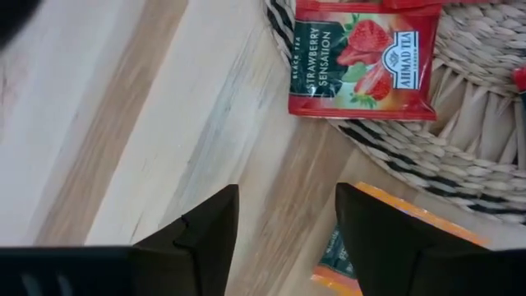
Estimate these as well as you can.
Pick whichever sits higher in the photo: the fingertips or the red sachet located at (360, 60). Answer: the red sachet located at (360, 60)
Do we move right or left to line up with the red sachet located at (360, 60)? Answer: right
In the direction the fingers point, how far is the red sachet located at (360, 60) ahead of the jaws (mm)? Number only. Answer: 52
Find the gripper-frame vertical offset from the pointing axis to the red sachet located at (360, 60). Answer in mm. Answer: up: 52
